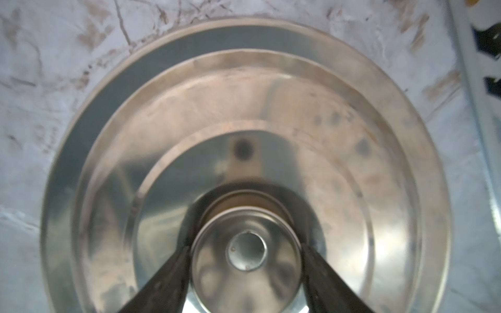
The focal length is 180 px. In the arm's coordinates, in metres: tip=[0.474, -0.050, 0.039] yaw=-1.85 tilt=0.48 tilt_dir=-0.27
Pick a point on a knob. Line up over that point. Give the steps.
Knob: pixel (246, 252)
Where the gripper would land: (248, 255)
Gap right in the picture ≈ -0.001 m
Gap up in the picture ≈ 0.006 m
Picture right, in the arm's axes = (cos(yaw), sin(yaw)) = (cos(-1.85), sin(-1.85)) = (-0.276, -0.961)
Picture up, in the arm's axes = (-sin(yaw), cos(yaw)) = (0.961, -0.276)
Move = gap right · picture right + gap up · picture up = -0.001 · (-0.276, -0.961) + 0.006 · (0.961, -0.276) = (0.006, -0.001) m
Goal = tip + move = (0.474, -0.050) + (0.006, -0.001) = (0.480, -0.051) m
Length of the move = √(0.006² + (-0.001)²) = 0.006 m
Lined up already (within 0.02 m)? 0.006 < 0.02, so yes
